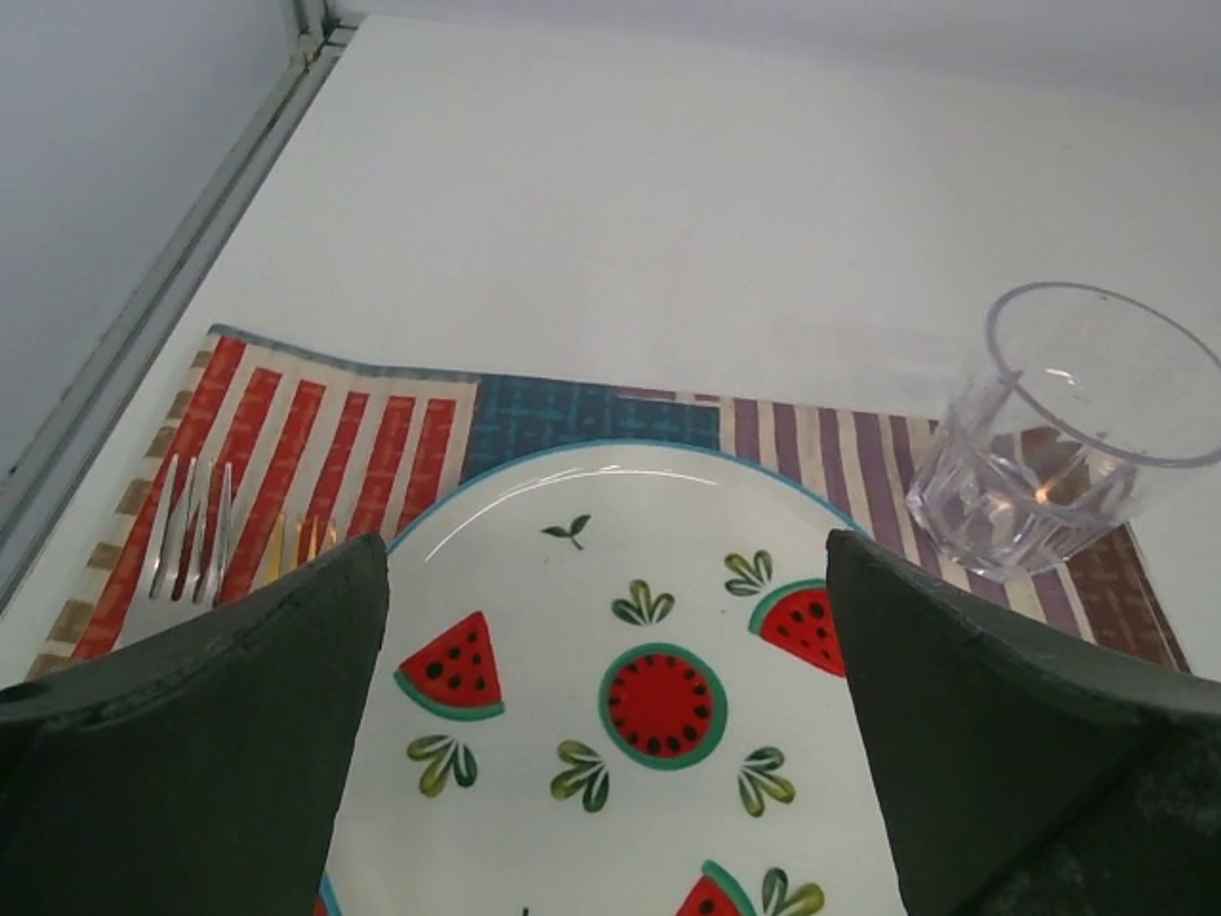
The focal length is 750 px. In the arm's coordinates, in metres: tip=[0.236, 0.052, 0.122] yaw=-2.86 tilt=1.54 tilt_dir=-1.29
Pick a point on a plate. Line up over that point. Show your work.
Plate: pixel (607, 726)
Spot straight below the gripper: (579, 729)
Error right in the image ≈ 0.009 m
Error up in the image ≈ 0.002 m
Image right, in the arm's axes = (cos(yaw), sin(yaw)) = (cos(-2.86), sin(-2.86)) = (-0.961, -0.278)
Image up, in the arm's axes = (-sin(yaw), cos(yaw)) = (0.278, -0.961)
Move = error right · image right + error up · image up = 0.009 · (-0.961, -0.278) + 0.002 · (0.278, -0.961) = (-0.008, -0.004) m
New position = tip + move = (0.236, 0.052) + (-0.008, -0.004) = (0.228, 0.048) m
Distance to move = √((-0.008)² + (-0.004)²) = 0.009 m
Lined up before the move (within 0.02 m)? 0.009 < 0.02, so yes
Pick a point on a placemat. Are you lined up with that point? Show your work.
Placemat: pixel (329, 437)
Spot straight below the gripper: (579, 729)
Error right in the image ≈ -0.105 m
Error up in the image ≈ 0.116 m
Image right, in the arm's axes = (cos(yaw), sin(yaw)) = (cos(-2.86), sin(-2.86)) = (-0.961, -0.278)
Image up, in the arm's axes = (-sin(yaw), cos(yaw)) = (0.278, -0.961)
Move = error right · image right + error up · image up = -0.105 · (-0.961, -0.278) + 0.116 · (0.278, -0.961) = (0.133, -0.082) m
New position = tip + move = (0.236, 0.052) + (0.133, -0.082) = (0.369, -0.030) m
Distance to move = √(0.133² + (-0.082)²) = 0.156 m
Lined up (within 0.02 m)? 0.156 ≥ 0.02, so no
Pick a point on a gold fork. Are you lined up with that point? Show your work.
Gold fork: pixel (308, 529)
Spot straight below the gripper: (579, 729)
Error right in the image ≈ -0.103 m
Error up in the image ≈ 0.072 m
Image right, in the arm's axes = (cos(yaw), sin(yaw)) = (cos(-2.86), sin(-2.86)) = (-0.961, -0.278)
Image up, in the arm's axes = (-sin(yaw), cos(yaw)) = (0.278, -0.961)
Move = error right · image right + error up · image up = -0.103 · (-0.961, -0.278) + 0.072 · (0.278, -0.961) = (0.119, -0.041) m
New position = tip + move = (0.236, 0.052) + (0.119, -0.041) = (0.355, 0.011) m
Distance to move = √(0.119² + (-0.041)²) = 0.126 m
Lined up (within 0.02 m)? 0.126 ≥ 0.02, so no
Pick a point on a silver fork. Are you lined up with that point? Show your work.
Silver fork: pixel (155, 611)
Spot straight below the gripper: (579, 729)
Error right in the image ≈ -0.143 m
Error up in the image ≈ 0.035 m
Image right, in the arm's axes = (cos(yaw), sin(yaw)) = (cos(-2.86), sin(-2.86)) = (-0.961, -0.278)
Image up, in the arm's axes = (-sin(yaw), cos(yaw)) = (0.278, -0.961)
Move = error right · image right + error up · image up = -0.143 · (-0.961, -0.278) + 0.035 · (0.278, -0.961) = (0.147, 0.006) m
New position = tip + move = (0.236, 0.052) + (0.147, 0.006) = (0.383, 0.058) m
Distance to move = √(0.147² + 0.006²) = 0.147 m
Lined up (within 0.02 m)? 0.147 ≥ 0.02, so no
